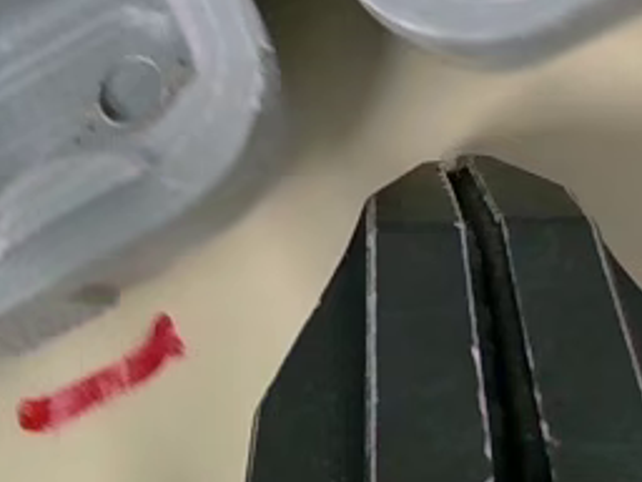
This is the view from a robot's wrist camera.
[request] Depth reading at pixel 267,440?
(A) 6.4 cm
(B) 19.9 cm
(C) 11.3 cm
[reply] (A) 6.4 cm
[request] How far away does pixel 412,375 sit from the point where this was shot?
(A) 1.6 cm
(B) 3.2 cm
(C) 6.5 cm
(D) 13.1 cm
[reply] (C) 6.5 cm
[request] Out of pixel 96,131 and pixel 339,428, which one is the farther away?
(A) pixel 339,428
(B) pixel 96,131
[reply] (B) pixel 96,131
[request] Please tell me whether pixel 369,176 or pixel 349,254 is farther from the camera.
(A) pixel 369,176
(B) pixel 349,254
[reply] (A) pixel 369,176
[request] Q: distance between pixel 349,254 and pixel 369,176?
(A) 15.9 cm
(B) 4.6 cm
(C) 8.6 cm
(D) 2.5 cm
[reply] (D) 2.5 cm
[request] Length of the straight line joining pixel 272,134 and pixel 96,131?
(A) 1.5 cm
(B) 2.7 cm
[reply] (B) 2.7 cm
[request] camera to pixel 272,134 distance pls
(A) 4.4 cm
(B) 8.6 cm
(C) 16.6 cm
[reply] (B) 8.6 cm
